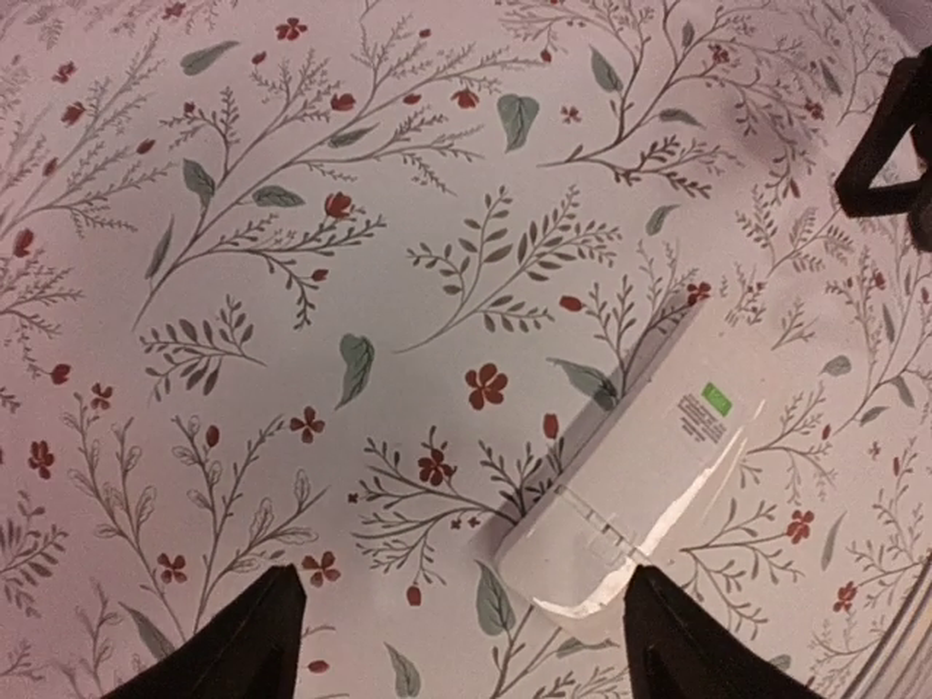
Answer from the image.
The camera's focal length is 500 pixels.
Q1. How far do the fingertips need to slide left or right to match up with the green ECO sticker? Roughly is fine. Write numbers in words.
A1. Ten centimetres right.

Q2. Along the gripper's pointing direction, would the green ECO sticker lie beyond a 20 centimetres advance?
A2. No.

